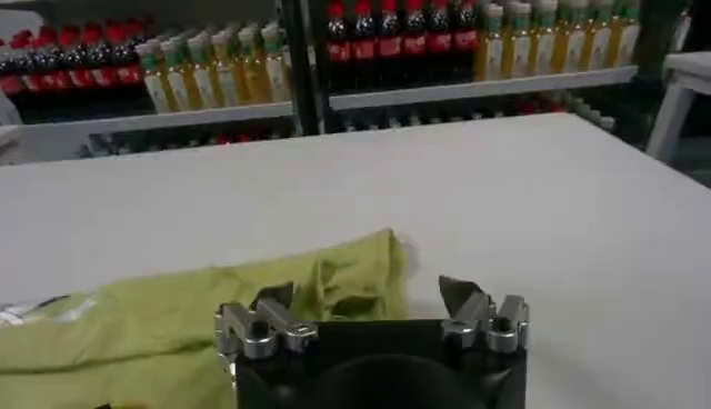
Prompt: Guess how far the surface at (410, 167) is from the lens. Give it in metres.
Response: 0.497 meters

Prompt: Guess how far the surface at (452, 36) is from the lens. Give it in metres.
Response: 1.022 meters

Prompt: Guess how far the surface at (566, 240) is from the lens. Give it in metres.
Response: 0.339 meters

